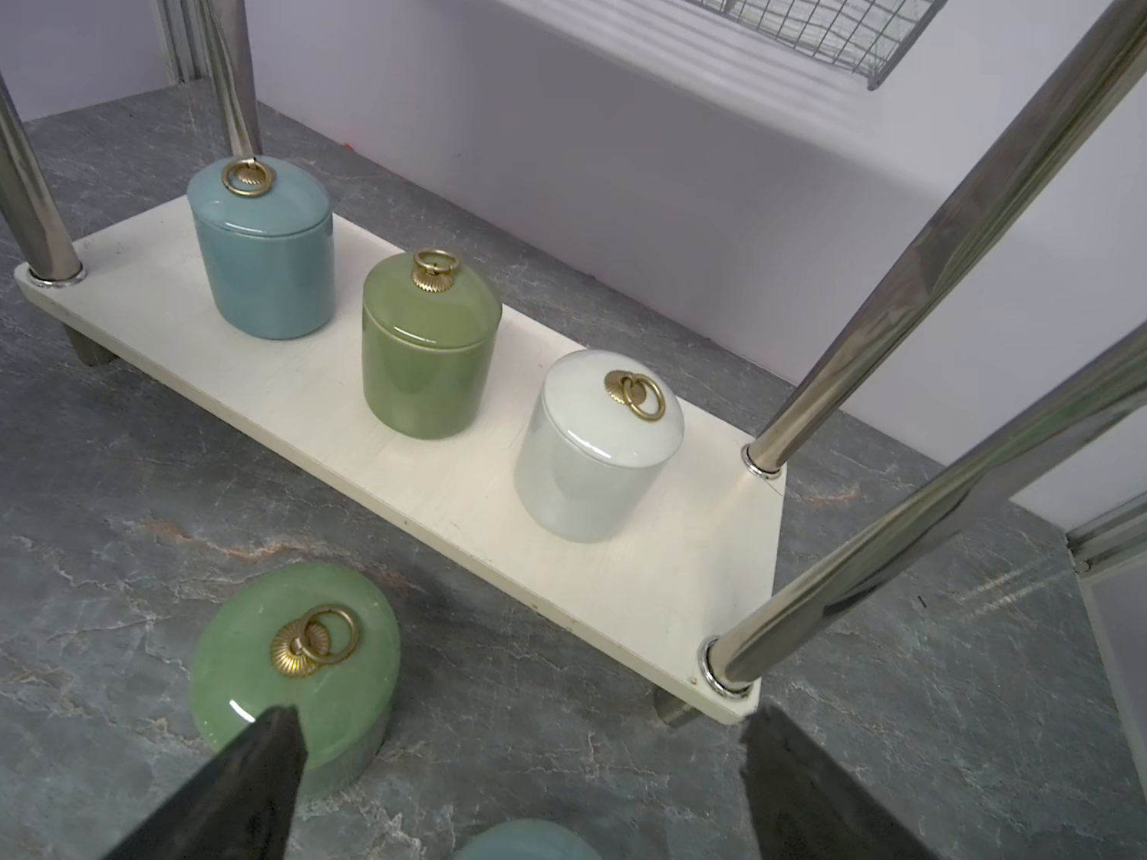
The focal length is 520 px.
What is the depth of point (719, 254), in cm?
53.0
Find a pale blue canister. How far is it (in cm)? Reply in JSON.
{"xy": [259, 205], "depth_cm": 28.1}
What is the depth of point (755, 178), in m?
0.480
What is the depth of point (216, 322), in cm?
33.8
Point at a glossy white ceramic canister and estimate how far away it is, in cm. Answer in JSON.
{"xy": [607, 426], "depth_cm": 24.5}
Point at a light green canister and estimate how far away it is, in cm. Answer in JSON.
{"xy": [433, 308], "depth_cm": 26.6}
